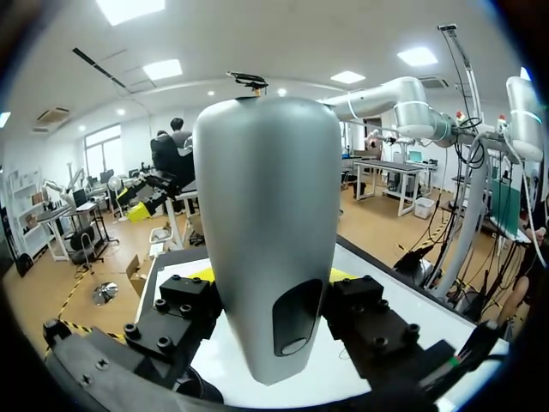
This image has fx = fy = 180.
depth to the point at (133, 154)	12.7 feet
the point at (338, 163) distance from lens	0.2 feet
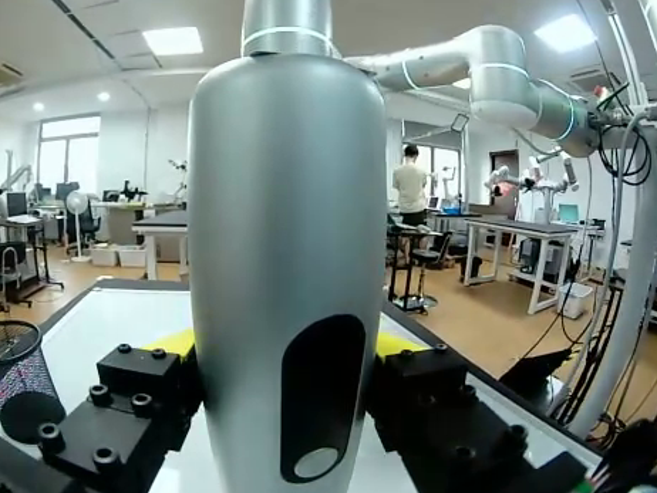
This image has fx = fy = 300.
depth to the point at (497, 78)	1.3 feet
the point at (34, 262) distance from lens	6.6 feet
